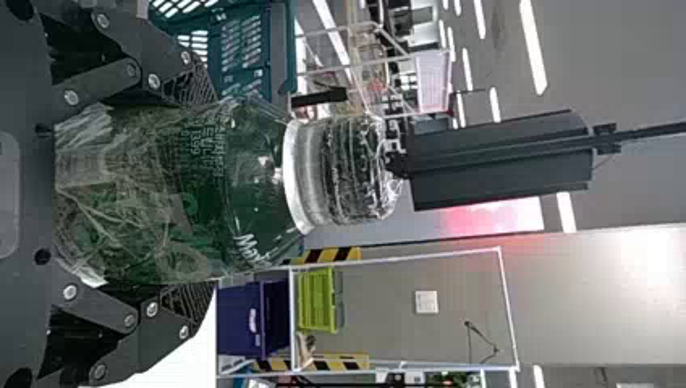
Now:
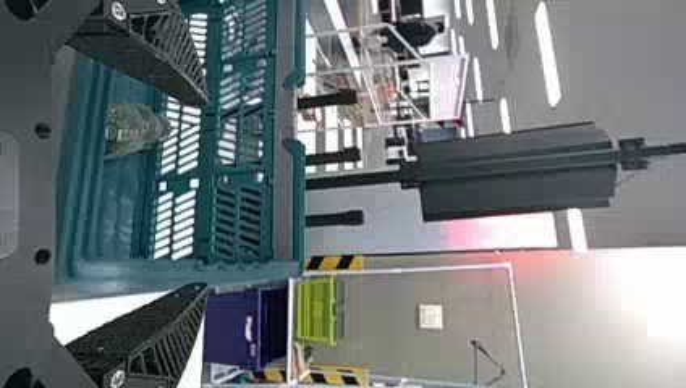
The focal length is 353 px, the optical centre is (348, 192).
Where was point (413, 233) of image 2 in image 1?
[405, 223]
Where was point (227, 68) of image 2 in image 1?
[227, 79]
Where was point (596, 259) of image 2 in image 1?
[582, 240]
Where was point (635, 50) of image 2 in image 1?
[614, 38]
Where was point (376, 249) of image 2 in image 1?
[371, 240]
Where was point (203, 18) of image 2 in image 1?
[203, 34]
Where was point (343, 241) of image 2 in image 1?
[341, 234]
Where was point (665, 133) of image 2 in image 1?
[644, 117]
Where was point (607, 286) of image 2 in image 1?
[592, 265]
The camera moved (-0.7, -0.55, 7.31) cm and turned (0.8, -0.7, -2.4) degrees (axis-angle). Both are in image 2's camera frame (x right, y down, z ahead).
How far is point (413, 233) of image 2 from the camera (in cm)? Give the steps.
Match in image 1: (405, 223)
Lens distortion: small
Without the rotation = (405, 223) rotated by (-0.8, 0.7, 2.4) degrees = (408, 230)
Disparity in x = 408 - 413 = -5 px, too small to triangulate
Depth ≈ 209.2 cm
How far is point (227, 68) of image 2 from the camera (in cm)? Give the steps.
Match in image 1: (227, 79)
Lens distortion: small
Without the rotation = (227, 79) rotated by (-0.8, 0.7, 2.4) degrees = (237, 80)
Disparity in y = 80 - 68 = 12 px
Pixels from centre = 80 - 192 = -112 px
Depth = (focal length · move down - pixels from centre · move ahead) / disparity = (353 · (-0.55) - (-112) · 7.31) / 12 = (-194.15 - (-818.72)) / 12 = 624.57 / 12 = 52.0 cm
